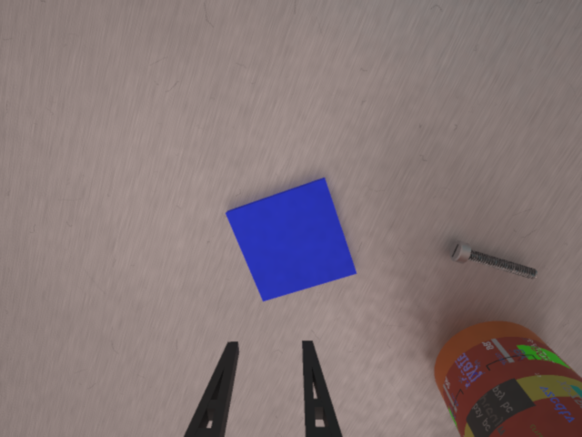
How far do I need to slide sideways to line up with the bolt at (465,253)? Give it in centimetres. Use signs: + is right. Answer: 9.7
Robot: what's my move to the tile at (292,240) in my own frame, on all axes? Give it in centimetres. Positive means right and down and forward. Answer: (0.8, -0.9, 6.7)
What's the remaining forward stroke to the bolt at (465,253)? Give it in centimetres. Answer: 5.6
